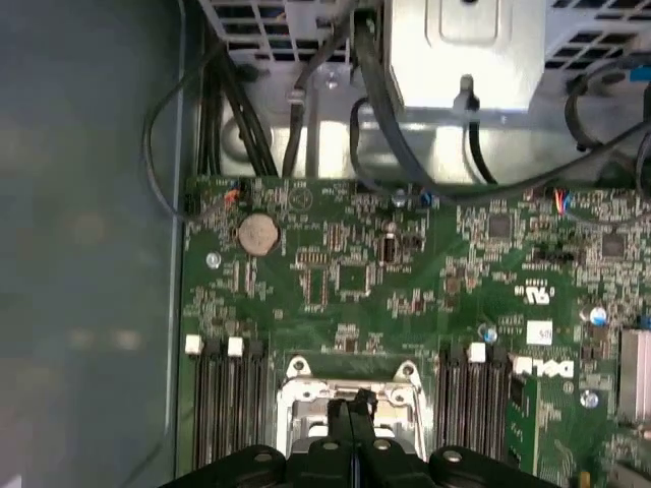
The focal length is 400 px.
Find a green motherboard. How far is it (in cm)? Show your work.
Location: (510, 300)
Endpoints: (181, 325), (620, 337)
Apparent size = sqrt((620 - 181)^2 + (337 - 325)^2) = 439 px
Physical size: about 22.6 cm
Depth = focal length * physical size / apparent size = 400 * 22.6 / 439 = 20.6 cm
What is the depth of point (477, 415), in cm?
20.3
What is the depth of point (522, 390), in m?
0.18
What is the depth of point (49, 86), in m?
0.11
